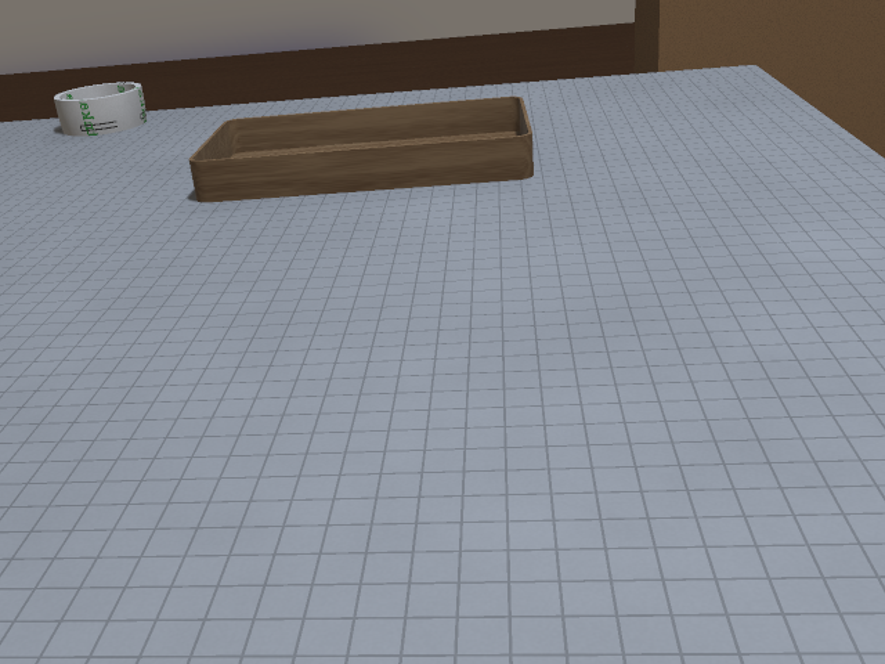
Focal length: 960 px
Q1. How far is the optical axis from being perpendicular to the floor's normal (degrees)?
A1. 25

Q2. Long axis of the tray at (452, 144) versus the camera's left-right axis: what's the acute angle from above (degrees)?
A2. 1

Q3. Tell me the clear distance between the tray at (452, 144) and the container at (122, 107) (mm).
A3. 114

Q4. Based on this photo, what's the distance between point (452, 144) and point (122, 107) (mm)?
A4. 245

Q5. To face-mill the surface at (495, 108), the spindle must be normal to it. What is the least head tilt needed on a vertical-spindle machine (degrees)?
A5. 90

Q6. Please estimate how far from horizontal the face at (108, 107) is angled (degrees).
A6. 89

